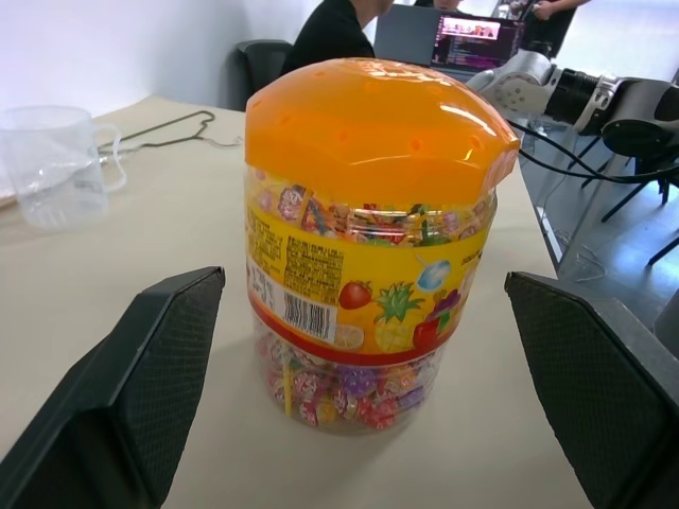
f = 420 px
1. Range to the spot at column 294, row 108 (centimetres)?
I'd say 17.5 centimetres.
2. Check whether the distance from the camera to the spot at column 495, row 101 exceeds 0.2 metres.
Yes
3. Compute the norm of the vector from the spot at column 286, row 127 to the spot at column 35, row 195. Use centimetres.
Straight line: 38.0 centimetres.
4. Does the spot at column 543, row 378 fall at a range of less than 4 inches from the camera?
Yes
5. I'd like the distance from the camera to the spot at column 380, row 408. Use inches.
9.9 inches from the camera.
